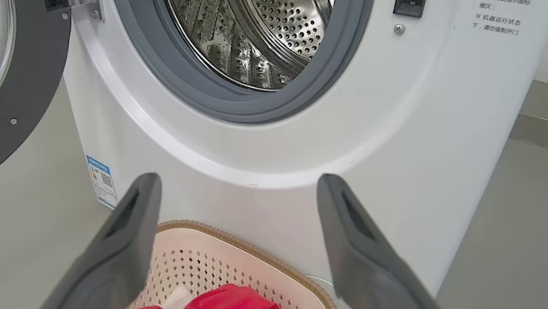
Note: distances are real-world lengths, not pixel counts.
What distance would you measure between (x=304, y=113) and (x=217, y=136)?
0.133 m

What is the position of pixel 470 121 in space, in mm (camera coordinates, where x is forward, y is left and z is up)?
(318, -147, 26)

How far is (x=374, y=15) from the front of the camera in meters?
0.332

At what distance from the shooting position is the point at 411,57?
1.092ft

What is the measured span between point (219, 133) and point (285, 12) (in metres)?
0.312

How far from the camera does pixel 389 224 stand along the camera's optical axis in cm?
40.1

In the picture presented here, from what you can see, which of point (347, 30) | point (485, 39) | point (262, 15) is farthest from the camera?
point (262, 15)

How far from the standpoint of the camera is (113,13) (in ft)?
1.591

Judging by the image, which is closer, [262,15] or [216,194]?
[216,194]

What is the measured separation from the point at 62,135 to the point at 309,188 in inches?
29.66

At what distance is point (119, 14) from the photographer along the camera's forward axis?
1.582 feet

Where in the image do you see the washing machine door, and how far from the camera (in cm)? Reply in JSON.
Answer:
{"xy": [30, 73], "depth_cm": 45.5}

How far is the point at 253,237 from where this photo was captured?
521 millimetres

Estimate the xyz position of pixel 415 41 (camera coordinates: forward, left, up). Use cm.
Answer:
(32.5, -11.2, 9.1)

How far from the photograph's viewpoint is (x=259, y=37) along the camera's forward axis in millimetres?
716

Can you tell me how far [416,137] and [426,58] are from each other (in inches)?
2.57

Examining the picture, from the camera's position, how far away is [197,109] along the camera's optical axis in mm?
491

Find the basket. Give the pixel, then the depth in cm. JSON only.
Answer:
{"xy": [226, 262], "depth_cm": 53.6}

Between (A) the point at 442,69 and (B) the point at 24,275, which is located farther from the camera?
(B) the point at 24,275
